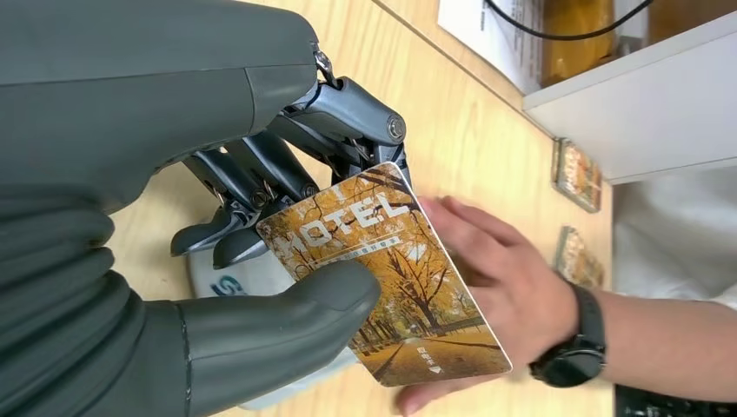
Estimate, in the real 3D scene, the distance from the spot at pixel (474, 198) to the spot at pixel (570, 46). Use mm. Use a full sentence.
Taking depth into account, the spot at pixel (474, 198) and the spot at pixel (570, 46) are 200 millimeters apart.
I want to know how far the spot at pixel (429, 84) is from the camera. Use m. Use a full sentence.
The camera is separated from the spot at pixel (429, 84) by 0.276 meters.
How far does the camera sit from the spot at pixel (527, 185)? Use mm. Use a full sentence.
Seen from the camera, the spot at pixel (527, 185) lies at a depth of 336 millimeters.
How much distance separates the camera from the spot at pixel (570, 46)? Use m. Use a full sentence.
From where the picture was taken, the spot at pixel (570, 46) is about 0.359 meters away.
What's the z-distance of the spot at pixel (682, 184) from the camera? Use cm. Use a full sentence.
Relative to the camera, the spot at pixel (682, 184) sits at a depth of 53.4 centimeters.
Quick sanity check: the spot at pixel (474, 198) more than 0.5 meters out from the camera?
no
